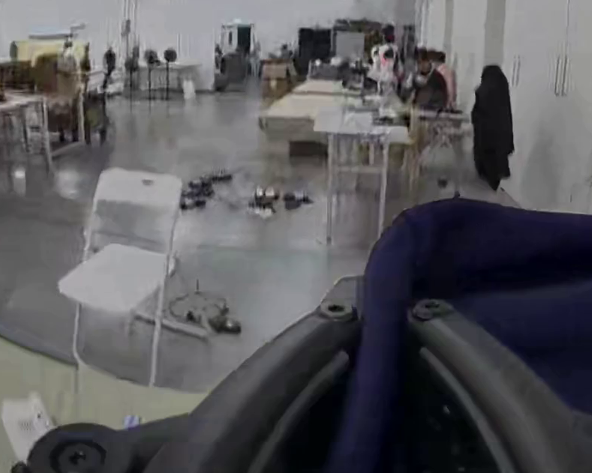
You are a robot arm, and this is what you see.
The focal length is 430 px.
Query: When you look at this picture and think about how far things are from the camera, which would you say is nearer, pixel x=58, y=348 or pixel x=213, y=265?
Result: Pixel x=58, y=348
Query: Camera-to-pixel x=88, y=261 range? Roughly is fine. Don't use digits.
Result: One hundred sixty-seven centimetres
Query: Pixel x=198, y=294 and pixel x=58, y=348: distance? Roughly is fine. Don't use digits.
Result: Seventy-seven centimetres
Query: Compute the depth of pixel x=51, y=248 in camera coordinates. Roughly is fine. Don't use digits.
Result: Two hundred sixty-seven centimetres
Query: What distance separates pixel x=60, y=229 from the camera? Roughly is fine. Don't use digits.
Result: Two hundred ninety-three centimetres
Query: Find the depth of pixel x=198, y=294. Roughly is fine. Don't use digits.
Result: Two hundred twenty-five centimetres
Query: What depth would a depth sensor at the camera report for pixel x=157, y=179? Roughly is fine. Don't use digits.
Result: One hundred sixty-nine centimetres
